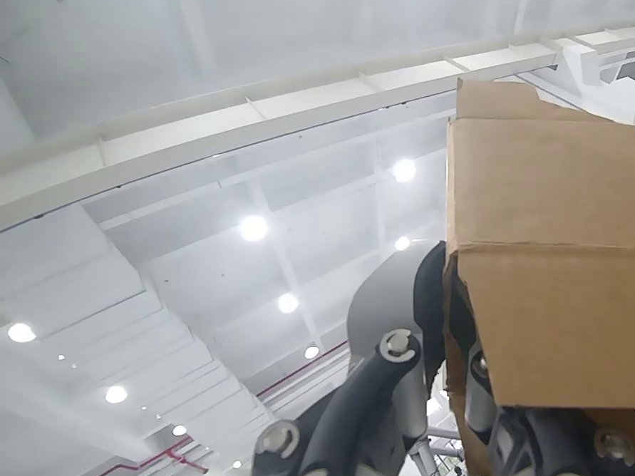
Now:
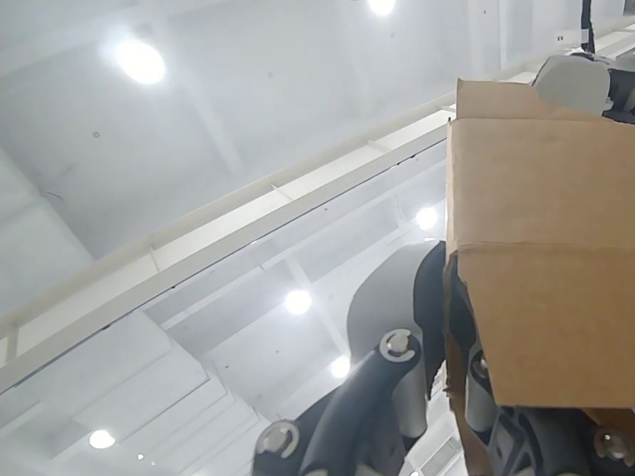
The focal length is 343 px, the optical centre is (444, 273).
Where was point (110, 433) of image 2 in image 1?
[32, 328]
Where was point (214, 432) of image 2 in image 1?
[143, 345]
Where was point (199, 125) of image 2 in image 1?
[175, 11]
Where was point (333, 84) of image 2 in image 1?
[334, 1]
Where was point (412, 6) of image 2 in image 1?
out of view
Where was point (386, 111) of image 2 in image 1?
[386, 46]
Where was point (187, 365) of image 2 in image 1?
[123, 272]
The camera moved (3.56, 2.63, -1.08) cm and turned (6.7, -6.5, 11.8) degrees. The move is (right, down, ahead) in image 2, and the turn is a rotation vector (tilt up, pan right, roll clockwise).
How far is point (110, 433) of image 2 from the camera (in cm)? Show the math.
Match in image 1: (32, 328)
Lens distortion: too large to triangulate
Depth ≈ 393.7 cm
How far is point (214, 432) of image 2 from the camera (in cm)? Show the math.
Match in image 1: (143, 345)
Lens distortion: too large to triangulate
Depth ≈ 484.9 cm
